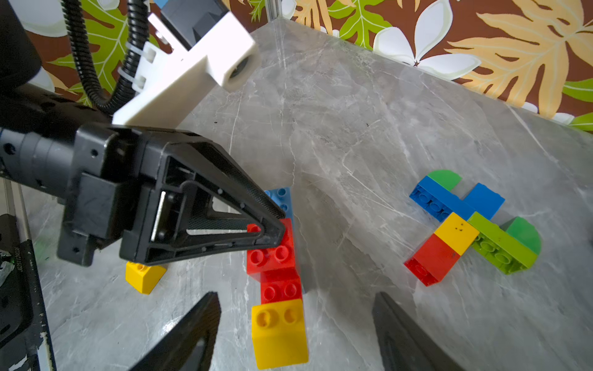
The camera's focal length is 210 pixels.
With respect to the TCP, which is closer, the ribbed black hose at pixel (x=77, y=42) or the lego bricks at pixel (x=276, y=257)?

the lego bricks

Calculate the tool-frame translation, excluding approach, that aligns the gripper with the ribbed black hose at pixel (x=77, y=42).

left 14.1 cm and up 10.5 cm

